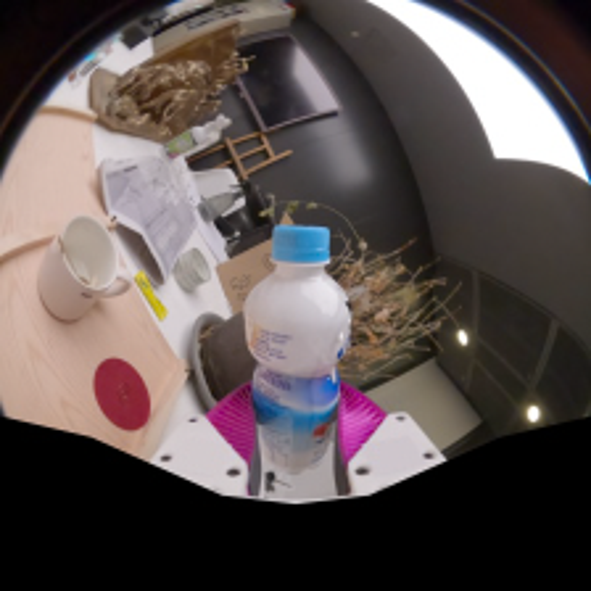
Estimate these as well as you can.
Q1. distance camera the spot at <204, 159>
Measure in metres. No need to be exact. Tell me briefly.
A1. The distance between the lens and the spot at <204, 159> is 2.0 m.

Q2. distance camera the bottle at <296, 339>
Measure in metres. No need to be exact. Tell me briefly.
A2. The distance between the lens and the bottle at <296, 339> is 0.1 m.

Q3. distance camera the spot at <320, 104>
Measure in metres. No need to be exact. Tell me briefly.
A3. The distance between the lens and the spot at <320, 104> is 1.8 m.

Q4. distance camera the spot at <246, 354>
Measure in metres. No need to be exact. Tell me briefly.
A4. The distance between the lens and the spot at <246, 354> is 0.4 m.

